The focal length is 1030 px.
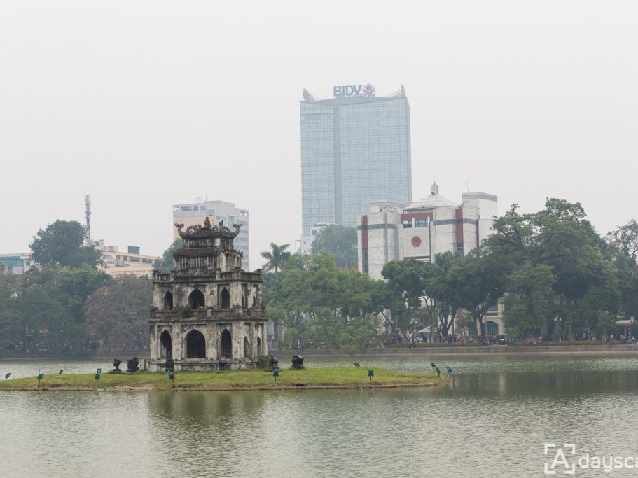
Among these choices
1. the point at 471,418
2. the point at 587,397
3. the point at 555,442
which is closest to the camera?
the point at 555,442

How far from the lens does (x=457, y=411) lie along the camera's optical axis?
6986 centimetres

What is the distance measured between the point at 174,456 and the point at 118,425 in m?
13.0

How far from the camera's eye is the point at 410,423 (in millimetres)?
63591

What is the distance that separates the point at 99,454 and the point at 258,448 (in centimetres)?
855

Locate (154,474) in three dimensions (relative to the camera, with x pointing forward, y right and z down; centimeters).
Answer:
(4937, -787, 1125)

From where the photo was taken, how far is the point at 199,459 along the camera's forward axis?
5247cm

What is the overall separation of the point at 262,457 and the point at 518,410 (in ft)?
79.2

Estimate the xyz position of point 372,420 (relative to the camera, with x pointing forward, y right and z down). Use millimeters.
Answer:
(64642, 3372, 11391)

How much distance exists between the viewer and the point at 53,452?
56457 mm

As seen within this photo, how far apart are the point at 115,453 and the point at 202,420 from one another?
1102 centimetres

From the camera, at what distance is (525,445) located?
54.9 meters

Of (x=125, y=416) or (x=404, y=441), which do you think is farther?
(x=125, y=416)

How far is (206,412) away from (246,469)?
68.7ft

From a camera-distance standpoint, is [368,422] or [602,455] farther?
[368,422]

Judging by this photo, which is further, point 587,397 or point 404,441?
point 587,397

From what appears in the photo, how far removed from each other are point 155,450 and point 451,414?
836 inches

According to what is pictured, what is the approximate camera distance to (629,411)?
68.9 m

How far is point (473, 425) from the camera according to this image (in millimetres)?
62923

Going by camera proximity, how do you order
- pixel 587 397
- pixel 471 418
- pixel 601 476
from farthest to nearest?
pixel 587 397, pixel 471 418, pixel 601 476

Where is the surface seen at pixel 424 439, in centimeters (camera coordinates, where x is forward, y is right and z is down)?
(5750, 588, 1114)

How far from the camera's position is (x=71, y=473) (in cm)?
4991

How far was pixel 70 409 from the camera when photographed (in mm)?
75720
